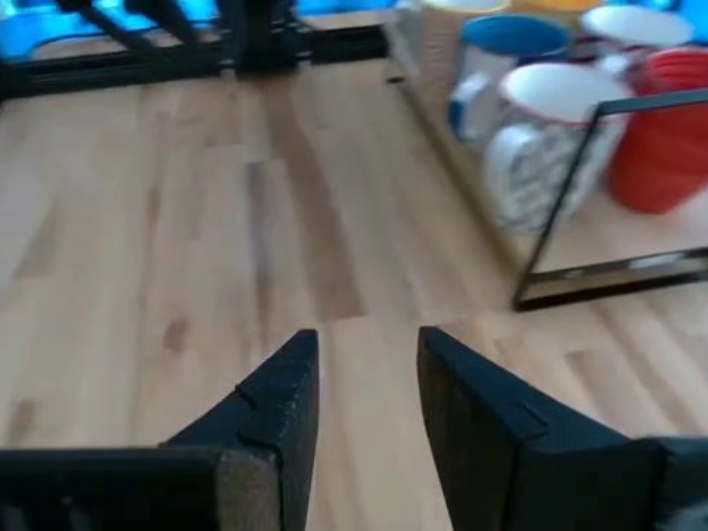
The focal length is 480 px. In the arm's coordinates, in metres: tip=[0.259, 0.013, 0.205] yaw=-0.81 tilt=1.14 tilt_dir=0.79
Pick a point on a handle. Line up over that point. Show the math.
Handle: at (471, 89)
Where the gripper would land: below the image
Gap right in the image: about 0.101 m
Gap up in the image: about 0.303 m
Image right, in the arm's axes = (cos(yaw), sin(yaw)) = (cos(-0.81), sin(-0.81)) = (0.689, -0.724)
Image up, in the arm's axes = (-sin(yaw), cos(yaw)) = (0.724, 0.689)
Move = gap right * image right + gap up * image up = 0.101 * (0.689, -0.724) + 0.303 * (0.724, 0.689) = (0.289, 0.136) m
Target = tip + move = (0.259, 0.013) + (0.289, 0.136) = (0.548, 0.149) m
Length of the move = sqrt(0.289^2 + 0.136^2) = 0.319 m
Lined up already (within 0.02 m)? 0.319 >= 0.02, so no
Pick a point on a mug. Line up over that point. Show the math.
Mug: at (553, 93)
Where the gripper would land: below the image
Gap right in the image: about 0.140 m
Gap up in the image: about 0.243 m
Image right, in the arm's axes = (cos(yaw), sin(yaw)) = (cos(-0.81), sin(-0.81)) = (0.689, -0.724)
Image up, in the arm's axes = (-sin(yaw), cos(yaw)) = (0.724, 0.689)
Move = gap right * image right + gap up * image up = 0.140 * (0.689, -0.724) + 0.243 * (0.724, 0.689) = (0.272, 0.066) m
Target = tip + move = (0.259, 0.013) + (0.272, 0.066) = (0.531, 0.079) m
Length of the move = sqrt(0.272^2 + 0.066^2) = 0.280 m
Lined up already (within 0.02 m)? 0.280 >= 0.02, so no
